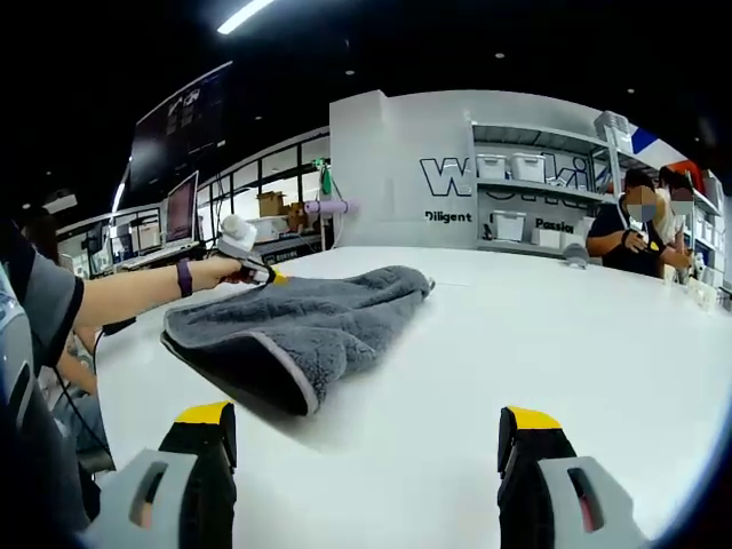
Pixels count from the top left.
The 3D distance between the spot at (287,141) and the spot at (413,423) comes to 4.73 m.
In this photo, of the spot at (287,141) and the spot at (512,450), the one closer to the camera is the spot at (512,450).
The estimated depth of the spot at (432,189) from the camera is 2.74 m.
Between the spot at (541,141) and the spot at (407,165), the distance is 1.76 m.
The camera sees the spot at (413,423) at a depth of 0.15 m.
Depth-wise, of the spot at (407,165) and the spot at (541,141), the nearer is the spot at (541,141).
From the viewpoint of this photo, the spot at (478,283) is 0.47 m away.
